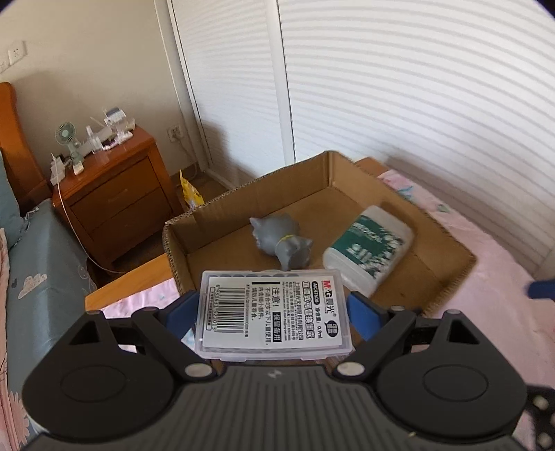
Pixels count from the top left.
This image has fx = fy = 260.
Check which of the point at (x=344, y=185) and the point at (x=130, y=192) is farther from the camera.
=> the point at (x=130, y=192)
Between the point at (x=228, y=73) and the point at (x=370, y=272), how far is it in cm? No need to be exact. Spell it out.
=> ninety-two centimetres
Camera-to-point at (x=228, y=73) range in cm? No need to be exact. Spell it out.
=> eighty-three centimetres
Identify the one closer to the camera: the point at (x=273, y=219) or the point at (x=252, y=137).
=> the point at (x=273, y=219)
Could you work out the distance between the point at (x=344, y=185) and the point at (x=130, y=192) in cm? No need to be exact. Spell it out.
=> eighty-seven centimetres
